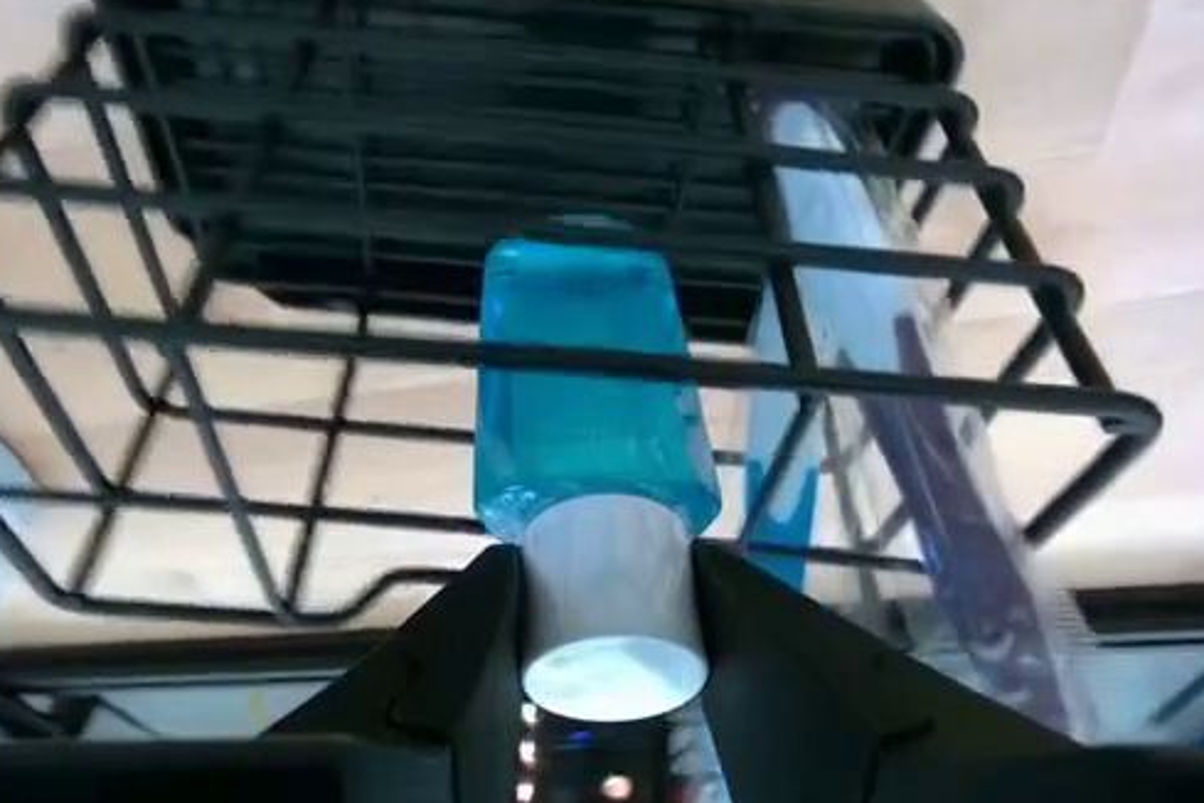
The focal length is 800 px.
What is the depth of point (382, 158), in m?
0.164
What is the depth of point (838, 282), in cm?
12.3
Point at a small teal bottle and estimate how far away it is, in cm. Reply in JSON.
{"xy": [599, 491], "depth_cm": 10.5}
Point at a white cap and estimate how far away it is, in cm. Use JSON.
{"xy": [614, 649], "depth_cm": 9.1}
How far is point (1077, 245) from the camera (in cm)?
19.4
